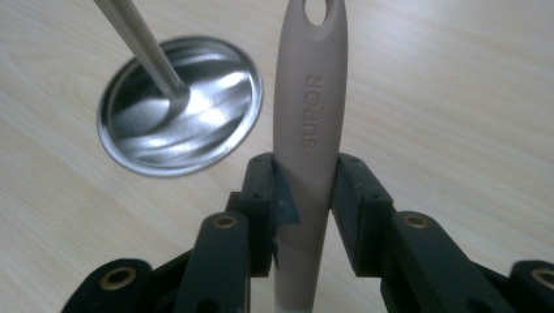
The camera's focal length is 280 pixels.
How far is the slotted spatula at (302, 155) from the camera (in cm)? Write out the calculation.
Actual size ≈ 2.1 cm
Edge pixels: (274, 153), (338, 158)
Apparent size = √((338 - 274)² + (158 - 153)²) = 64 px
Distance from the camera = focal length × actual size / apparent size = 280 × 2.1 / 64 = 9.2 cm
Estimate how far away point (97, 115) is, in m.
0.250
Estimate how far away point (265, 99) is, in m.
0.246
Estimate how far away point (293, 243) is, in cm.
10.4
